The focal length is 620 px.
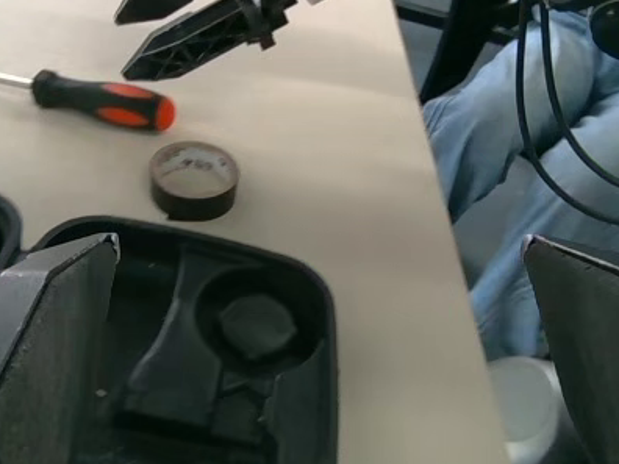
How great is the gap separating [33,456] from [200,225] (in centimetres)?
27.9

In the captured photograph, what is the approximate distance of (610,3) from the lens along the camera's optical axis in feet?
1.162

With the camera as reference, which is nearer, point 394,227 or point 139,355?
point 139,355

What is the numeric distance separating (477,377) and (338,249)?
0.326 feet

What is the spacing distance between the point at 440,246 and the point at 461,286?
3.0 cm

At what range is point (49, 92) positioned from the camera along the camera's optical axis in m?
0.378

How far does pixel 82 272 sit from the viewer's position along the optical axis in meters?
0.084

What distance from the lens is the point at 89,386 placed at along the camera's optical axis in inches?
3.47

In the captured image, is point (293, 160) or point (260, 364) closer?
point (260, 364)

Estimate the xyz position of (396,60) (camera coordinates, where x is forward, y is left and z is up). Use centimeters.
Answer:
(50.9, -7.1, 14.2)

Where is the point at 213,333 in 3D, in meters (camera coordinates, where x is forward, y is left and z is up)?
(0.269, 0.042, -0.044)

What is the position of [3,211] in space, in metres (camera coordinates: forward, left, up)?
(0.288, 0.148, 0.010)

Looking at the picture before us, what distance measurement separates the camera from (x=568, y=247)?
9.3 cm

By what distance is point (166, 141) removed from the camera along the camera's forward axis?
0.383 m

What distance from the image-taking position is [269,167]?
1.258ft

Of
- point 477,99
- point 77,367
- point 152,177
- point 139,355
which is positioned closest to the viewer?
point 77,367

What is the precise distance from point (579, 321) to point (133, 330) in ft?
0.704

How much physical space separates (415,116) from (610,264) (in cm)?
38.4

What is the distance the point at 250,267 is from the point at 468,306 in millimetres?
123

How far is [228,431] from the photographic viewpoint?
24.3cm

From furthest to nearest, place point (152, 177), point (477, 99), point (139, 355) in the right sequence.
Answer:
point (477, 99)
point (152, 177)
point (139, 355)

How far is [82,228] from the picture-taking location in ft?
0.958

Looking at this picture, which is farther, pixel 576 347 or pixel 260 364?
pixel 260 364
